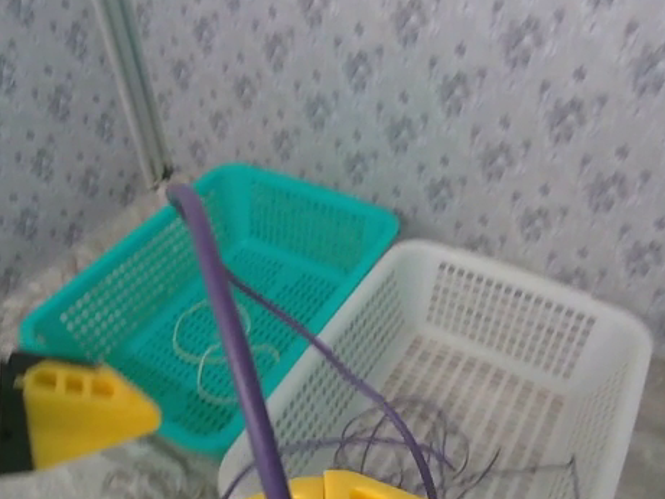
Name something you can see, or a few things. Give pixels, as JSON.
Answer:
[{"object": "dark cable", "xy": [245, 403]}]

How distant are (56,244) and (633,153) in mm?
766

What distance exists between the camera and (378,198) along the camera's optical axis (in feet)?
2.461

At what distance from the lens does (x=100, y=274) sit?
59.7 cm

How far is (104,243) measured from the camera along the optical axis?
2.582ft

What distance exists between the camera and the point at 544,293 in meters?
0.563

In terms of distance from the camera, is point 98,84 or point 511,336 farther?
point 98,84

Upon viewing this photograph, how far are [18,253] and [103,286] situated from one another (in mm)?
269

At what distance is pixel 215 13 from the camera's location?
0.717 meters

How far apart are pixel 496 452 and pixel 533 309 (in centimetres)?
14.8

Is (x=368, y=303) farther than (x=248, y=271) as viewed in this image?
No

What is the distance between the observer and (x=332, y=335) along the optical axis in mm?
524

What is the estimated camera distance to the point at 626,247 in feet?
1.987

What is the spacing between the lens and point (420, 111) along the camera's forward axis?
2.114 ft

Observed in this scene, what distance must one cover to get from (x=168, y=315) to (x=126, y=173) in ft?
1.111

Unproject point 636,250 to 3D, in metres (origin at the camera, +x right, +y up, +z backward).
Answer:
(0.321, -0.001, -0.601)

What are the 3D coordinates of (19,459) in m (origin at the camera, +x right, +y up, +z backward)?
(-0.142, -0.095, -0.243)

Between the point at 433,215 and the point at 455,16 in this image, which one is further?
the point at 433,215
